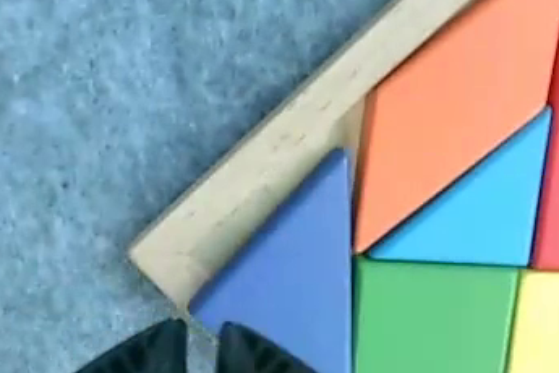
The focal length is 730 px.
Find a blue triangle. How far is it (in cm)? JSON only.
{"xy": [285, 286], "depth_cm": 15.3}
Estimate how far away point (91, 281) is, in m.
0.162
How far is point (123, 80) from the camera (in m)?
0.153
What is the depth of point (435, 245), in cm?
15.4
